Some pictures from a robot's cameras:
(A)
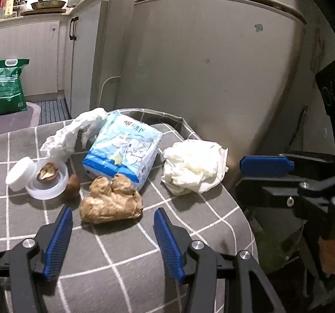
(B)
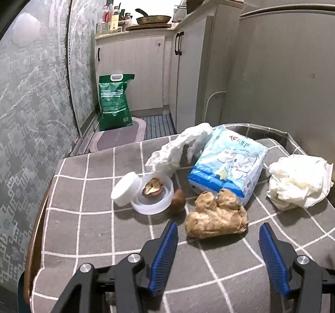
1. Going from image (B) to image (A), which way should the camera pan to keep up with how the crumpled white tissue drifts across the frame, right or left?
Left
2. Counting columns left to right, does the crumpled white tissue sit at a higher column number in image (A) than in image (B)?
No
